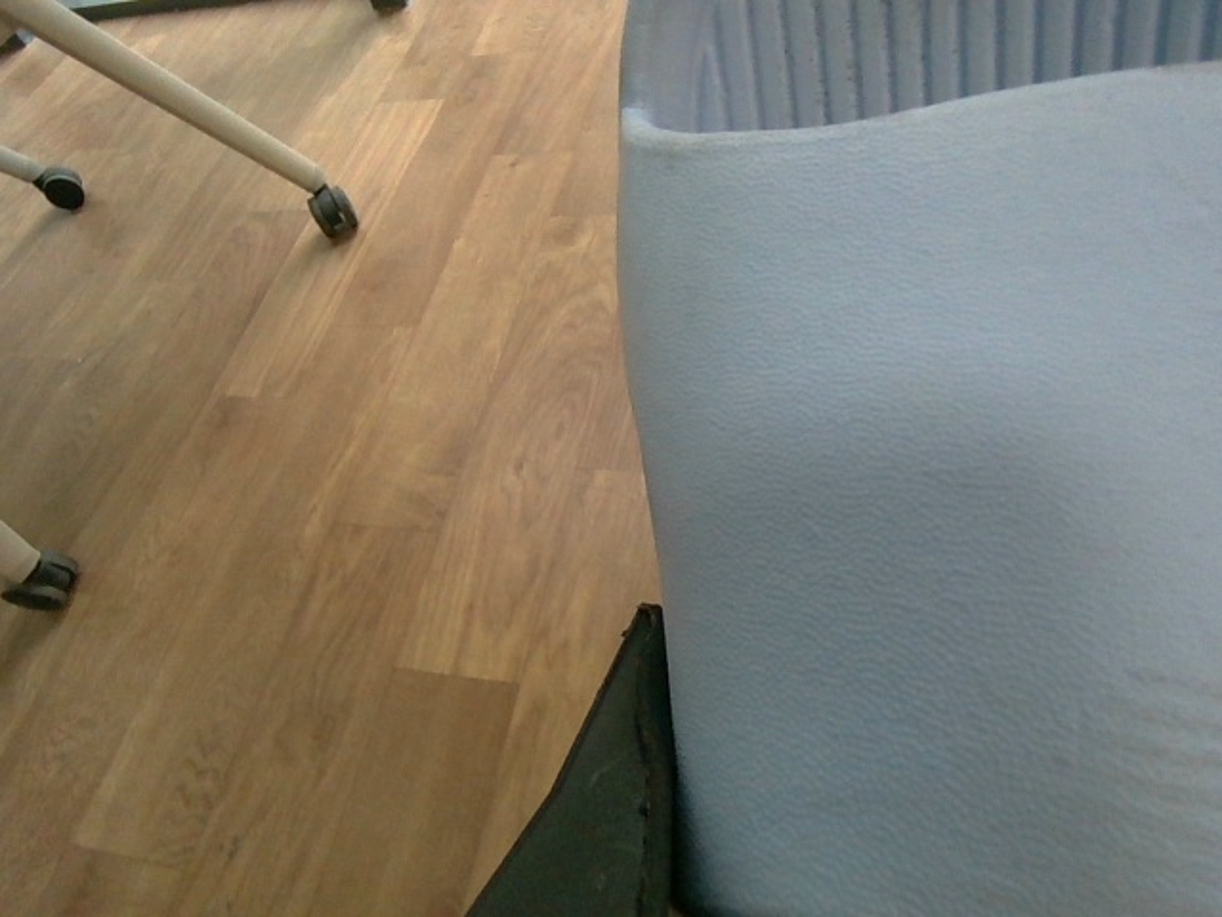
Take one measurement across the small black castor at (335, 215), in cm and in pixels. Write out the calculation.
True size ≈ 6.4 cm
Edge pixels: (319, 190), (347, 233)
Size in the image = √((347 − 319)² + (233 − 190)²) = 51 px
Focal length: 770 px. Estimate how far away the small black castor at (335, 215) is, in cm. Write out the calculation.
Distance = focal length × true size / size in the image = 770 × 6.4 / 51 = 96.6 cm
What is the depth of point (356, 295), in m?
0.857
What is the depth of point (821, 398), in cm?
6.5
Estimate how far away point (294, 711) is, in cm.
59.0
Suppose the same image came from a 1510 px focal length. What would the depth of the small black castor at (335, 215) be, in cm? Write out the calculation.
Distance = focal length × true size / size in the image = 1510 × 6.4 / 51 = 189.5 cm
